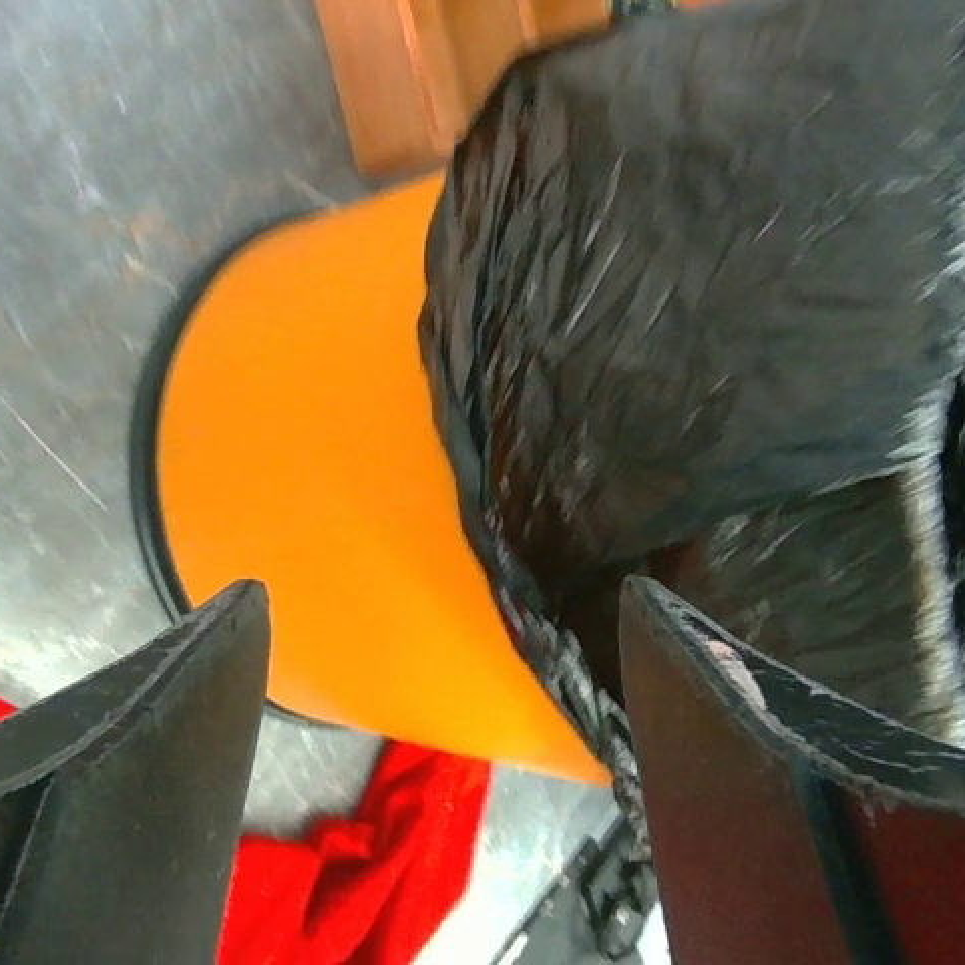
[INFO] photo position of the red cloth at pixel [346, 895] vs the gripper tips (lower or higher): Lower.
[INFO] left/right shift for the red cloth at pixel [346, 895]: Left by 4 cm.
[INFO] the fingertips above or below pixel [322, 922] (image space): Above.
